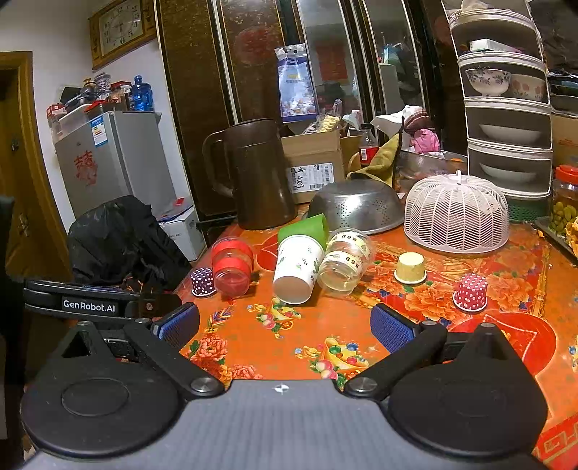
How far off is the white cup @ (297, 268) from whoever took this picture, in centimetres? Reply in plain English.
From the viewpoint of this photo, the white cup @ (297, 268) is 33.8 centimetres away.

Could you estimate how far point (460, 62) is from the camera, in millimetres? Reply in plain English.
The z-distance from the camera to point (460, 62) is 405 millimetres.

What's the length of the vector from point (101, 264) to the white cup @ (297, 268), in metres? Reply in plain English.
Going straight from point (101, 264) to the white cup @ (297, 268) covers 0.993 metres.

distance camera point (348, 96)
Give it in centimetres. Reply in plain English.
The depth of point (348, 96) is 104.6 centimetres.

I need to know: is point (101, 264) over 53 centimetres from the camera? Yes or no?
Yes.

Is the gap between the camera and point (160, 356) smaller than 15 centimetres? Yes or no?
Yes.

